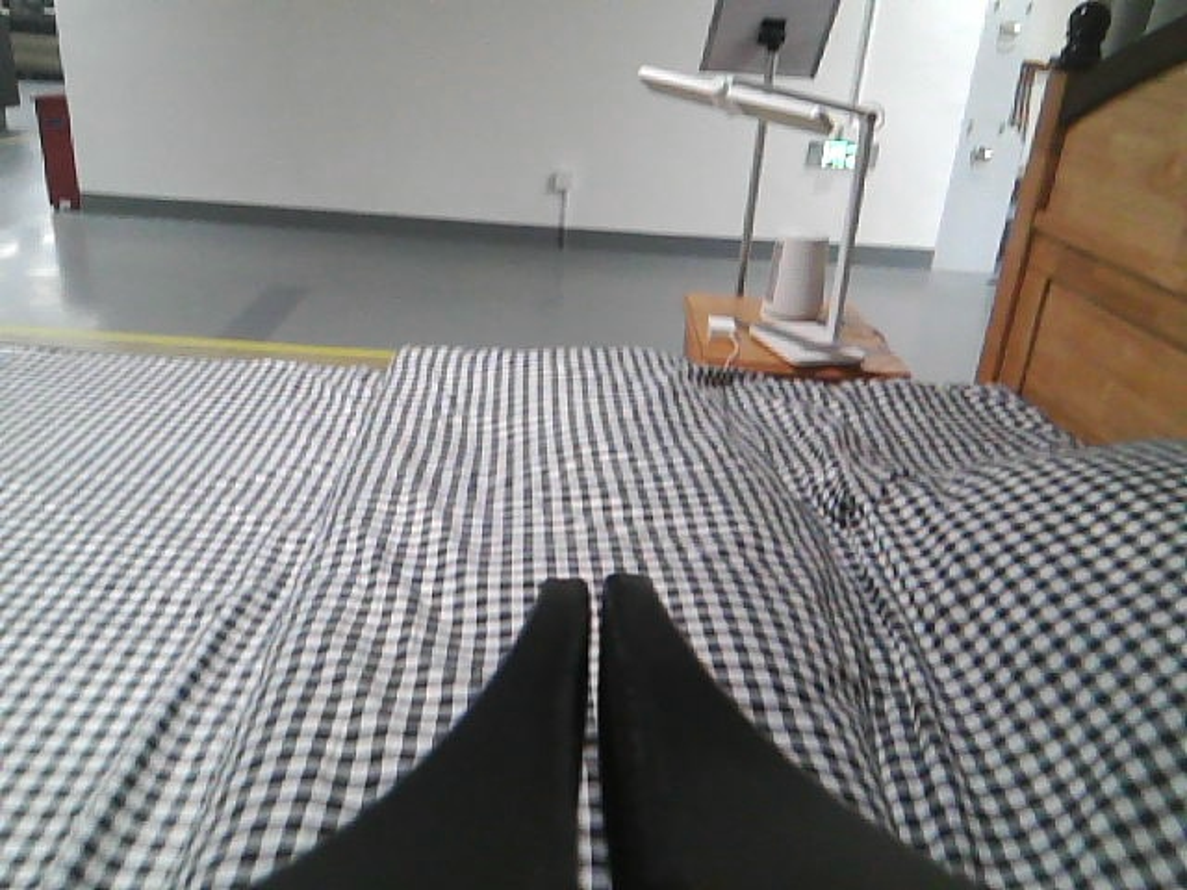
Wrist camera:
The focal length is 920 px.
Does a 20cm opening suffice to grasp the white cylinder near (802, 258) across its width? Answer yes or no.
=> Yes.
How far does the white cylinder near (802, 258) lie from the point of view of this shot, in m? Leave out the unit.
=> 1.94
